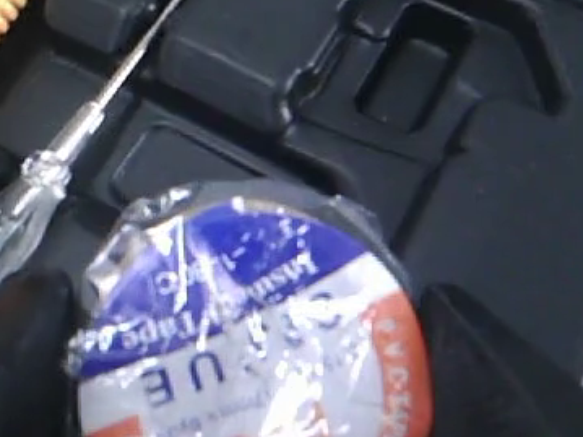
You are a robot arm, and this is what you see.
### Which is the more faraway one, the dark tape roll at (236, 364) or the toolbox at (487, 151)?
My answer is the toolbox.

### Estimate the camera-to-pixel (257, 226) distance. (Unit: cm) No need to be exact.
It's 11 cm away.

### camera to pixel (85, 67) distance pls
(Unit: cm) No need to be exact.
19 cm.

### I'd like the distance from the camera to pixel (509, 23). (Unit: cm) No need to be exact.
Around 19 cm.

